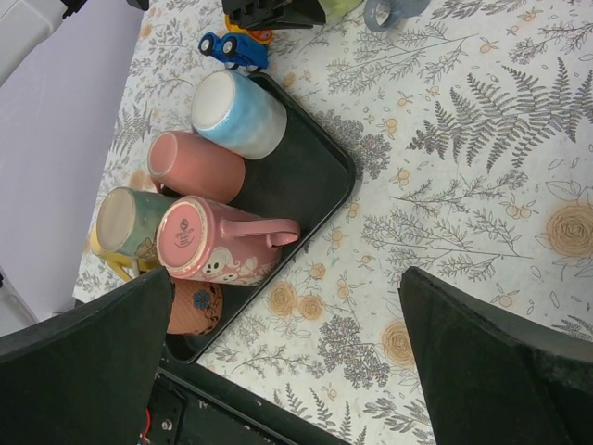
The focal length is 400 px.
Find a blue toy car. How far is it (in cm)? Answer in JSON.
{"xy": [233, 48], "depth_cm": 50.3}
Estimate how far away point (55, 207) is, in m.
0.745
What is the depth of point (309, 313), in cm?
43.9
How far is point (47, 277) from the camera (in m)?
0.752
